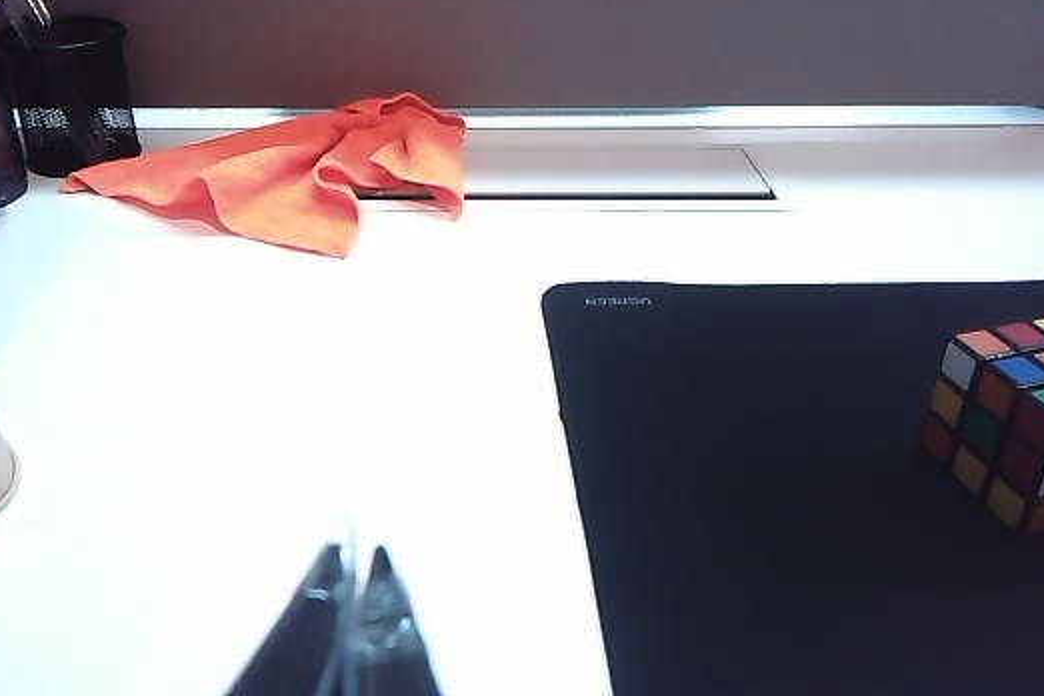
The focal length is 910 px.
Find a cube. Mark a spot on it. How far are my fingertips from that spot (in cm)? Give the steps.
Where the fingertips would meet: pixel (352, 582), depth ~ 9.5 cm
Cube: pixel (995, 415), depth ~ 35.5 cm
Forward = object depth - fingertip depth = 35.5 - 9.5 = 26.0 cm
Right of the fingertips ~ 22.5 cm
Down from the fingertips ~ 3.9 cm
Distance = sqrt(forward**2 + right**2 + down**2) = sqrt(26.0**2 + 22.5**2 + 3.9**2) = 34.6 cm
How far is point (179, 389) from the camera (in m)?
0.445
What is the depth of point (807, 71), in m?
0.716
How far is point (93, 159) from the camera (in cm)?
66.5
